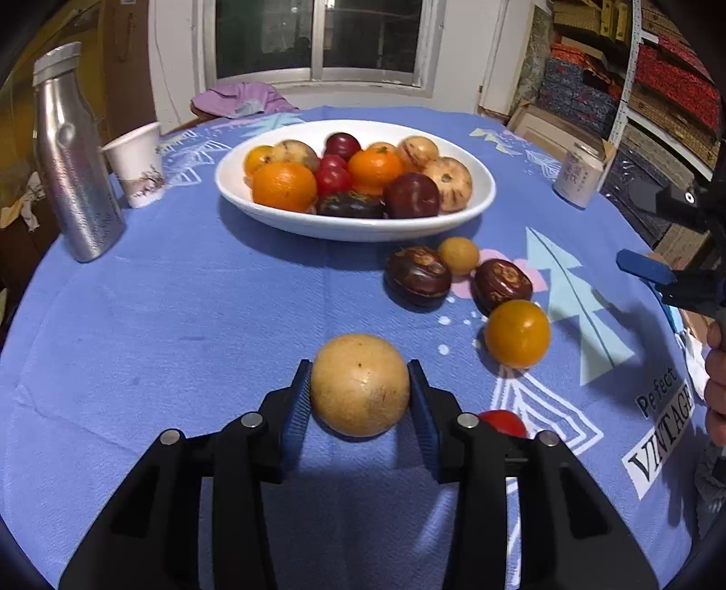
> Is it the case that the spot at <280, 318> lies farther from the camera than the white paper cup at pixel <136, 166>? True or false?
false
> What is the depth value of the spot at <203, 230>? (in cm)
around 20.1 centimetres
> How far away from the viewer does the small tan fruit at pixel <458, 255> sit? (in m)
around 0.166 metres
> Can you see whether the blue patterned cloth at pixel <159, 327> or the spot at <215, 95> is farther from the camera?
the spot at <215, 95>
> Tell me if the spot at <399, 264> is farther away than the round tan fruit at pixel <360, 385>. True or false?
true
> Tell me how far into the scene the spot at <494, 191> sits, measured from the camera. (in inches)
around 7.9 inches
